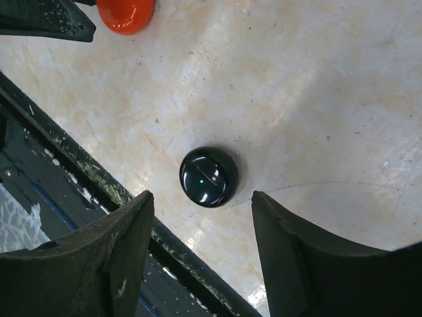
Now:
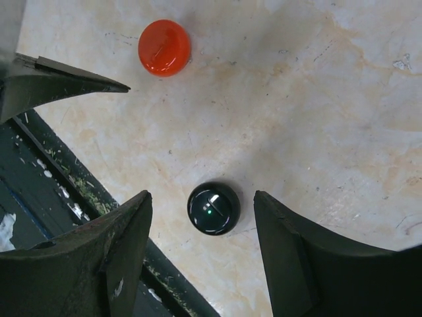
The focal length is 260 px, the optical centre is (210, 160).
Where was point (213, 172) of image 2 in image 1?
[205, 136]
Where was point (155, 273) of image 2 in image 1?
[170, 250]
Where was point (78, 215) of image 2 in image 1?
[88, 199]
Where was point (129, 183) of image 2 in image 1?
[125, 161]
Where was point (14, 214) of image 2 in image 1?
[38, 204]
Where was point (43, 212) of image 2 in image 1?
[60, 199]
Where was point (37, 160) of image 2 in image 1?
[45, 150]
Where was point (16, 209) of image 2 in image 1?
[38, 199]
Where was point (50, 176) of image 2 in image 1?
[58, 164]
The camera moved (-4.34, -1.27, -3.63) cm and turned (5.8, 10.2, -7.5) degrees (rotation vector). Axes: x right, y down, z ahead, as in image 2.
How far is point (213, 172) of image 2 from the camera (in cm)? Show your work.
Match in image 1: (205, 136)
Lens distortion: small
With the camera's turn undone = (205, 136) rotated by (-5.8, -10.2, 7.5) degrees = (160, 159)
Shift in x = 160 − 213 = -53 px
Pixels from centre = 160 − 210 = -50 px
Depth = (focal length × move right − pixels from centre × move ahead) ÷ shift = (260 × (-4.34) − (-50) × (-3.63)) ÷ (-53) = (-1128.4 − 181.5) ÷ (-53) = -1309.9 ÷ (-53) = 24.7 cm
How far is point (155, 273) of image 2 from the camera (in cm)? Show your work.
Match in image 1: (170, 250)
Lens distortion: small
With the camera's turn undone = (170, 250) rotated by (-5.8, -10.2, 7.5) degrees = (103, 276)
Shift in x = 103 − 155 = -52 px
Pixels from centre = 103 − 210 = -107 px
Depth = (focal length × move right − pixels from centre × move ahead) ÷ shift = (260 × (-4.34) − (-107) × (-3.63)) ÷ (-52) = (-1128.4 − 388.41) ÷ (-52) = -1516.81 ÷ (-52) = 29.2 cm
